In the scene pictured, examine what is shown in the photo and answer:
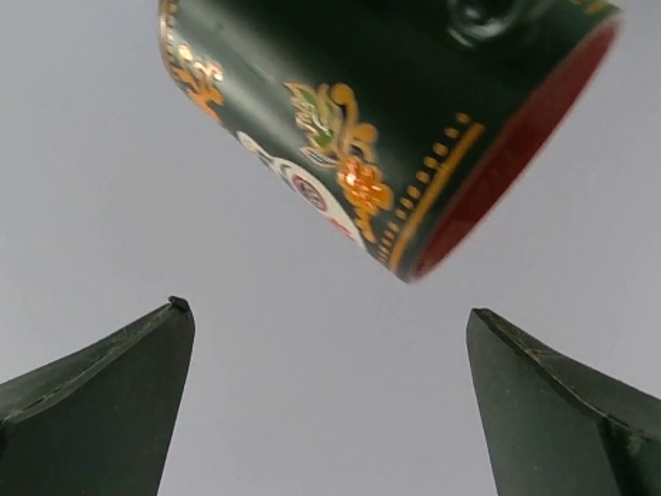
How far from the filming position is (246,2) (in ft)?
0.494

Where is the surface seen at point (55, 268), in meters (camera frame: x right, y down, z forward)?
(-0.350, 0.026, 0.716)

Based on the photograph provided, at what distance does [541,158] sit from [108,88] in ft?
1.757

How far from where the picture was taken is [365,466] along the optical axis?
2.241ft

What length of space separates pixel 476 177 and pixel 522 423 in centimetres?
6.2

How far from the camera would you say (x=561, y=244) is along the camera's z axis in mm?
647

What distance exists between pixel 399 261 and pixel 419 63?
0.182 feet

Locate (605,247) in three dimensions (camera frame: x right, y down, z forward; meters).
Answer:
(0.321, -0.001, 0.638)

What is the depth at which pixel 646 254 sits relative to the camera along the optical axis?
630 mm

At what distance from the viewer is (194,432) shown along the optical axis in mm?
711

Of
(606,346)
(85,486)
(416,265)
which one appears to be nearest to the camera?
(85,486)

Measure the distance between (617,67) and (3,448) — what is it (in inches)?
28.27

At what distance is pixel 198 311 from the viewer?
2.308 feet

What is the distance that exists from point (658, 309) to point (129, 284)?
636 mm

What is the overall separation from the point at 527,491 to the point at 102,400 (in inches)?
3.08

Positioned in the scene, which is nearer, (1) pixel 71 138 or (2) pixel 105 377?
(2) pixel 105 377

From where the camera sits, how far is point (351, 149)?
0.481ft

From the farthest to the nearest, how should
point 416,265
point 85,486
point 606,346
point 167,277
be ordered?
point 167,277 > point 606,346 > point 416,265 > point 85,486

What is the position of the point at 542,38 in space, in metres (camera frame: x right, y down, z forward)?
(0.049, -0.048, 0.127)

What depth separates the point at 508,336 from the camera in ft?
0.378

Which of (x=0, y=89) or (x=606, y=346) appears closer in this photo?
(x=606, y=346)

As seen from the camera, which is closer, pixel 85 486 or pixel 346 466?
pixel 85 486

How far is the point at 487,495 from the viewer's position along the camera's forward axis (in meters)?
0.660
